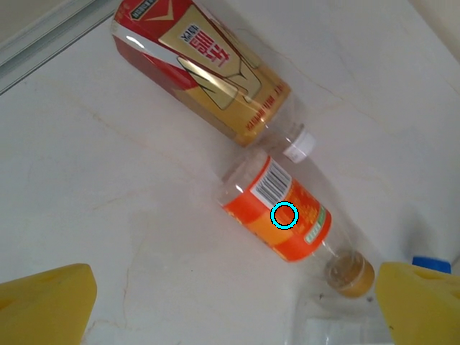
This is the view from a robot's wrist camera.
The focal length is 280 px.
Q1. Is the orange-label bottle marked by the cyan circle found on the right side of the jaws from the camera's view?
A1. Yes.

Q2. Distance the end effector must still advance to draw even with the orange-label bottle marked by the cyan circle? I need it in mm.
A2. 107

